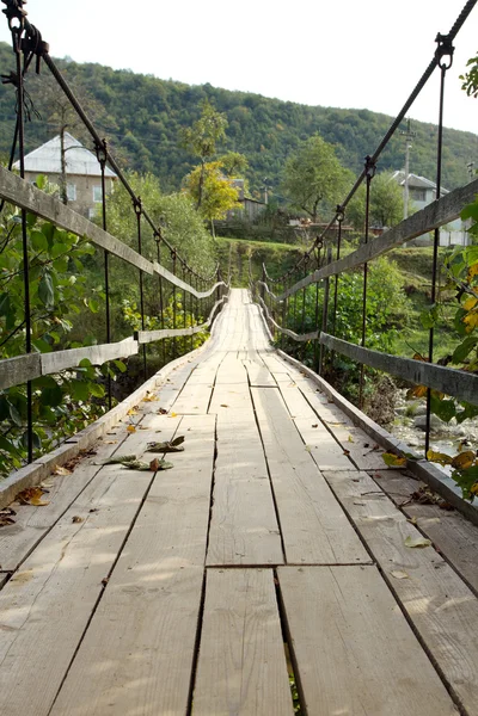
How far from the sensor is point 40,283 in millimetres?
2330

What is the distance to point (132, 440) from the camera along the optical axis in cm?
267

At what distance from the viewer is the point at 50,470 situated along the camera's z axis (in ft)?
6.82

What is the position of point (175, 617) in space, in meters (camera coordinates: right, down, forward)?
(-0.11, 0.44, 1.13)

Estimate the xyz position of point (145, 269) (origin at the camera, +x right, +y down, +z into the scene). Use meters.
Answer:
(-0.55, -0.52, 3.93)

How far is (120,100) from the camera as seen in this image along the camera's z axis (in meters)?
78.0

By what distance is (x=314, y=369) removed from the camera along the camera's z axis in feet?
21.9

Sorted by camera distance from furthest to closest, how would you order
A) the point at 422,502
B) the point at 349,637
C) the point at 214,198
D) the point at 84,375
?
the point at 214,198, the point at 84,375, the point at 422,502, the point at 349,637

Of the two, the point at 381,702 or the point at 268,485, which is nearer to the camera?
the point at 381,702

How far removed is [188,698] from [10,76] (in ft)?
6.06

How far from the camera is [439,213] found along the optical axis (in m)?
1.85

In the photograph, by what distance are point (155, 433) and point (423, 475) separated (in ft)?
4.00

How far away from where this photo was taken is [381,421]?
22.5ft

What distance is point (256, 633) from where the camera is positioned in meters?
1.08

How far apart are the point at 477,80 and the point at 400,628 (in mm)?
1837

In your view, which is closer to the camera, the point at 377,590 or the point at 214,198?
the point at 377,590

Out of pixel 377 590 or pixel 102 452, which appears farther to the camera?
pixel 102 452

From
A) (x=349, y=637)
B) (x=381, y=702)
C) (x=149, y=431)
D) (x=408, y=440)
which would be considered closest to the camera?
(x=381, y=702)

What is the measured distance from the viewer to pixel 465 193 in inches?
64.2

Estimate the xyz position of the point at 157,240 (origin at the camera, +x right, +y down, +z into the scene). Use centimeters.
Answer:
(-65, -93, 530)

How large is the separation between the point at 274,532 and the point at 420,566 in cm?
36

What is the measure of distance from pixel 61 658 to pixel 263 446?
1597mm

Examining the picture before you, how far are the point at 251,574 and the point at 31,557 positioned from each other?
47cm
